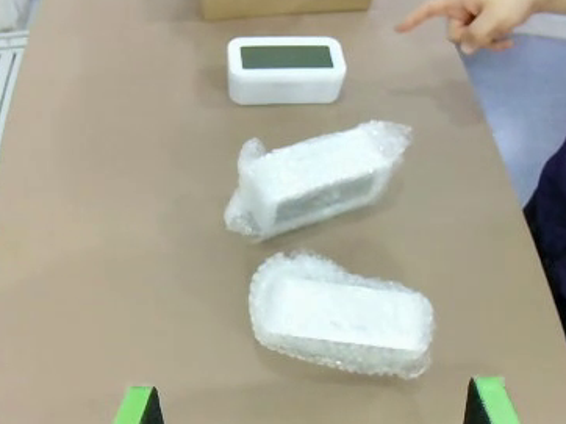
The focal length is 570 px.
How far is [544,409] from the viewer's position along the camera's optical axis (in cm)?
49.4

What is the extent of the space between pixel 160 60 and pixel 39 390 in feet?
1.40

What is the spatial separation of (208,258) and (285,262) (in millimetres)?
110

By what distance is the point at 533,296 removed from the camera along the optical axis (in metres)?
0.56

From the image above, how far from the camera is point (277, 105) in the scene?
674 mm

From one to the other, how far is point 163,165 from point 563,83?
207.7 centimetres

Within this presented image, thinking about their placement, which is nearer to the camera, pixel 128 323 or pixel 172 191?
pixel 128 323

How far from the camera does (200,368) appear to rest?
0.49m

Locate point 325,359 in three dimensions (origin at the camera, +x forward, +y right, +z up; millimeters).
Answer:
(470, 36, -124)

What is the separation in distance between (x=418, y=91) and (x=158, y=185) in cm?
34.9

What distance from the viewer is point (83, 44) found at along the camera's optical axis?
0.70 metres

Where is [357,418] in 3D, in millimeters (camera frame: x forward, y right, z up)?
(481, 65, -183)

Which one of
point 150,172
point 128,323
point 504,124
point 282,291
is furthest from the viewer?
point 504,124

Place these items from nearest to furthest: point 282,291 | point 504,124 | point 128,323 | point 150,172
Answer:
point 282,291 → point 128,323 → point 150,172 → point 504,124

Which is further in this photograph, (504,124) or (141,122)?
(504,124)

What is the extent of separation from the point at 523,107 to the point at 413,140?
1609mm

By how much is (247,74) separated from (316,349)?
12.90 inches

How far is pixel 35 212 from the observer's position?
56.5cm

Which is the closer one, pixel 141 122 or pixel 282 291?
pixel 282 291

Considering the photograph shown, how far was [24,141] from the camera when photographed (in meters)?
0.61

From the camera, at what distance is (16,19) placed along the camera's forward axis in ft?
6.42

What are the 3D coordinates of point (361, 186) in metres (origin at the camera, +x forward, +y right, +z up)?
(0.560, 0.078, 0.025)

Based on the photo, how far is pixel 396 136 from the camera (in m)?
0.56
